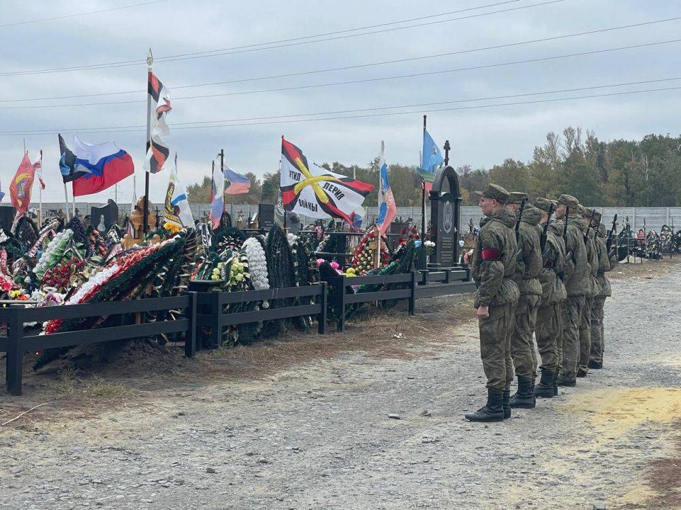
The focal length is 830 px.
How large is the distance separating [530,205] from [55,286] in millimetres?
6186

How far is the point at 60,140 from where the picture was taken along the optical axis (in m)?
15.6

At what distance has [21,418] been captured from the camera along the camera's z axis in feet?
23.1

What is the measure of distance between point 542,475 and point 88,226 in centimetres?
1159

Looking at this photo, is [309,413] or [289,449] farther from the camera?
[309,413]

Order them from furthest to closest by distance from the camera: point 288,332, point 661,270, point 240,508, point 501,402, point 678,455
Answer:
point 661,270
point 288,332
point 501,402
point 678,455
point 240,508

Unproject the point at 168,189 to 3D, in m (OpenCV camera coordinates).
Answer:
(-3.67, -1.40, 17.81)

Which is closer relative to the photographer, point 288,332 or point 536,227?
point 536,227

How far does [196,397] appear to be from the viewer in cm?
831

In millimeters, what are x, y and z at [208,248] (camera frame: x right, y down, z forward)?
(-2031, -99, 12805)

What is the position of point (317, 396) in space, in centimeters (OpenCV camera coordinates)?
(-24, 148, 868)

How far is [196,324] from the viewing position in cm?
1020

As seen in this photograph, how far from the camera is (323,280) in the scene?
13344mm

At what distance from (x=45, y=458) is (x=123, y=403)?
5.96 feet

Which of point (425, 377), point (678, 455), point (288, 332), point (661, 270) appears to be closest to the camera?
point (678, 455)

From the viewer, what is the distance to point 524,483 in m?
5.64

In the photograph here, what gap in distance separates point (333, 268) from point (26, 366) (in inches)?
218

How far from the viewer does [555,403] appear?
859cm

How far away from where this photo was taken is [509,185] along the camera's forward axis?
2972 inches

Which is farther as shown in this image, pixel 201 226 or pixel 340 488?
pixel 201 226

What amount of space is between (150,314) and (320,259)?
13.5ft

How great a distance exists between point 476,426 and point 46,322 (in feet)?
16.8

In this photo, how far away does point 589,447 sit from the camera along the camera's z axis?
6.66 meters
